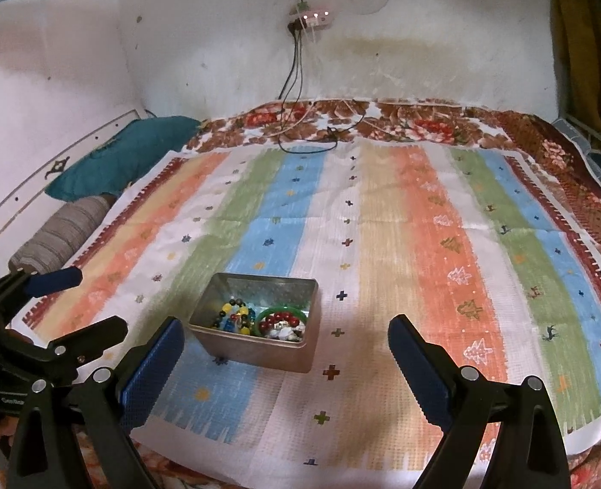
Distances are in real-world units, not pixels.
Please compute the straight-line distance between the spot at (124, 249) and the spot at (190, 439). 478 mm
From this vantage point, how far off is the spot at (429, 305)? 329 mm
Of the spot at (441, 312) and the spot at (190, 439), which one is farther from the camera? The spot at (441, 312)
